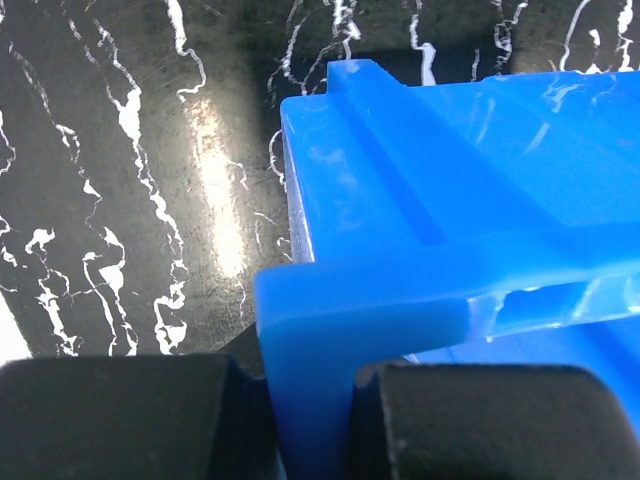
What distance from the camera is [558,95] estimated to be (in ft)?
0.441

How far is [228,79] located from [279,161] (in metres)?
0.056

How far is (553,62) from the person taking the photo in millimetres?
245

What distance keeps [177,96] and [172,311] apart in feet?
0.489

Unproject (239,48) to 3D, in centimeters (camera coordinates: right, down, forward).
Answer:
(-4.6, -10.9, 21.6)

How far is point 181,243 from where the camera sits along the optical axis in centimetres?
26.1

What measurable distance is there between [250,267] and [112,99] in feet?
0.436

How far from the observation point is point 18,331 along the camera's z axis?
27.1 centimetres

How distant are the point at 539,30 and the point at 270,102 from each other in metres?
0.170

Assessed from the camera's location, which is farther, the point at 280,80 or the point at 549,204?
the point at 280,80

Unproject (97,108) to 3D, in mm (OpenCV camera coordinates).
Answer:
(-127, -77, 219)

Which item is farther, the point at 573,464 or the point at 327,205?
the point at 327,205

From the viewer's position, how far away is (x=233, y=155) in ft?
0.791

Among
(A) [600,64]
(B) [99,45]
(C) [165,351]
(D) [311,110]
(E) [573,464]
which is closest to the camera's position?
(E) [573,464]

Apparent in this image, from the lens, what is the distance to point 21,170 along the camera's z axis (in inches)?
8.92

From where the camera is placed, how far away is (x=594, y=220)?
0.073 meters

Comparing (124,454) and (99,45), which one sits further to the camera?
(99,45)

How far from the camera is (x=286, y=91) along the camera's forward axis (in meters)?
0.230

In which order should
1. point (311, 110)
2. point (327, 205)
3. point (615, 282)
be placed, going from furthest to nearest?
point (311, 110) > point (327, 205) > point (615, 282)

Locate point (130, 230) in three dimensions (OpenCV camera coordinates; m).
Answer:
(-0.124, -0.009, 0.252)

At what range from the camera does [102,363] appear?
0.123ft

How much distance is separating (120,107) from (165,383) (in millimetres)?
229

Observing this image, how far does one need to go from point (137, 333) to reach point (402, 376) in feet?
0.960
